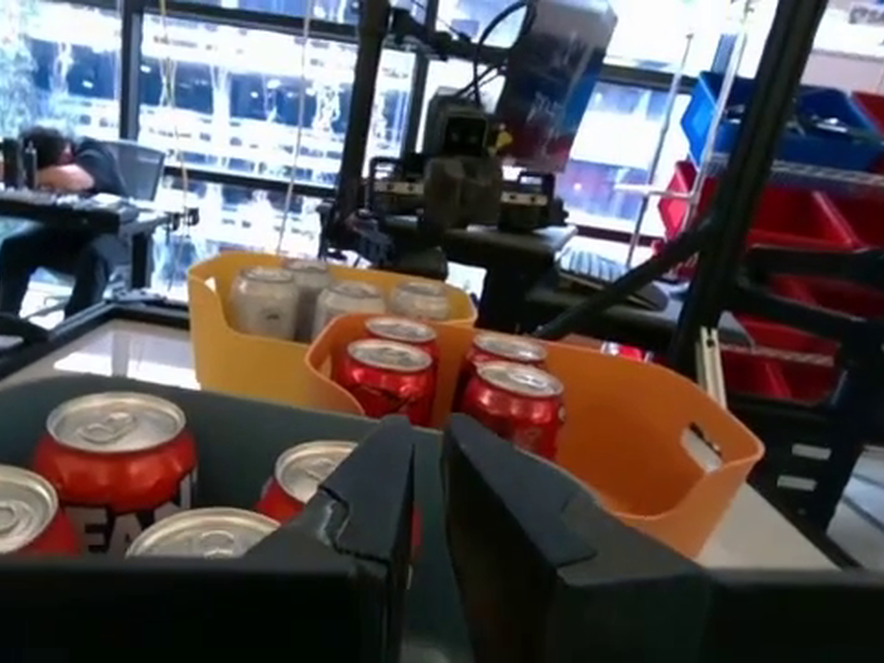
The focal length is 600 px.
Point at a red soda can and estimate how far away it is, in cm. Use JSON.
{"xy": [511, 402], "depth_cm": 35.9}
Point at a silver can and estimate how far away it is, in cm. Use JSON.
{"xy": [266, 295], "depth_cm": 55.7}
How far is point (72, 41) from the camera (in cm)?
339.2
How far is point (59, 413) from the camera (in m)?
0.25
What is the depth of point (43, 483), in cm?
20.2
